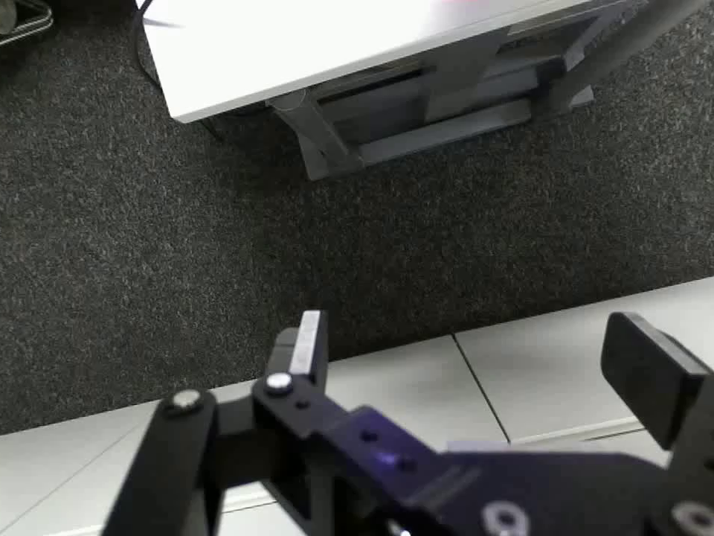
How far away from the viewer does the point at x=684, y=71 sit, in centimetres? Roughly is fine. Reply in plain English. From where the picture was taken, the point at x=684, y=71 is about 106 cm away.
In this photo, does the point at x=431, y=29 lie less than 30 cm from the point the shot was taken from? No.
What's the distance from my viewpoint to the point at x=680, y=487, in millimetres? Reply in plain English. The point at x=680, y=487 appears at a camera distance of 75 mm.
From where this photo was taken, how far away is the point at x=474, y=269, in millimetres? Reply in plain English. The point at x=474, y=269 has a depth from the camera of 1131 mm.
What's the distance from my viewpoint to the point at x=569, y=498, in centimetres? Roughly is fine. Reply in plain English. In this image, the depth of the point at x=569, y=498 is roughly 8 cm.
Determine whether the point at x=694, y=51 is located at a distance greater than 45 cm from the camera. Yes.
